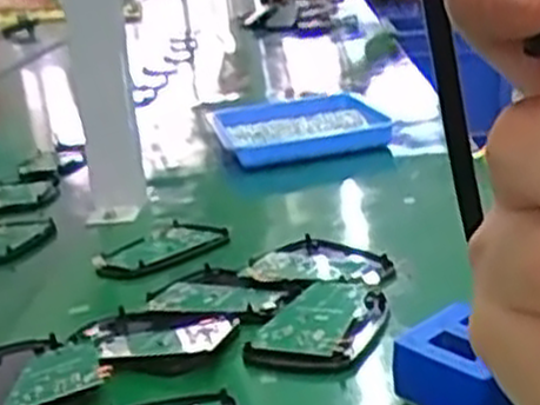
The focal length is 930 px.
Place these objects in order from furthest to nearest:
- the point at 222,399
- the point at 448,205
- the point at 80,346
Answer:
1. the point at 448,205
2. the point at 80,346
3. the point at 222,399

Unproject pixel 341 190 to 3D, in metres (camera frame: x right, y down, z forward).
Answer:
(0.070, -0.012, 0.909)

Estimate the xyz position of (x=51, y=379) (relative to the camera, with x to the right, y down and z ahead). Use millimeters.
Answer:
(-112, 91, 486)

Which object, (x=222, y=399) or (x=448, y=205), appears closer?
(x=222, y=399)

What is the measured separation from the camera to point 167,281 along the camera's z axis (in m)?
0.624

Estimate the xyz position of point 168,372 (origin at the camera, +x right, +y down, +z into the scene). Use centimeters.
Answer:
(-5.3, 9.0, 49.4)

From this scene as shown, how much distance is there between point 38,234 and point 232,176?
187mm

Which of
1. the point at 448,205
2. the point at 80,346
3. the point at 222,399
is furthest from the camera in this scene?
the point at 448,205

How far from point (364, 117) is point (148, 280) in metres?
0.450

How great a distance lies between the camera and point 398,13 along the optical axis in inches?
84.14

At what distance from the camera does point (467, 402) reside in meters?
0.404

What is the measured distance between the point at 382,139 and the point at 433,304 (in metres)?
0.386

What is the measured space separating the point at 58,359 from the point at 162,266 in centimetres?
15.8

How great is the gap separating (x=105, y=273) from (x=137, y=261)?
0.024 meters

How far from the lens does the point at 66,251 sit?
2.457 feet

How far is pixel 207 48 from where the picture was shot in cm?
225.0

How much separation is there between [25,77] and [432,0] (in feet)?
6.412

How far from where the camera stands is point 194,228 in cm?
72.8

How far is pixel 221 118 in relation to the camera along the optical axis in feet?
3.532

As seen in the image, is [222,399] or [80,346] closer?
[222,399]

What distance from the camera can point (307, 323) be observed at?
51.2 cm

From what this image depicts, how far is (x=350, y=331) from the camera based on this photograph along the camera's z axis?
507 millimetres
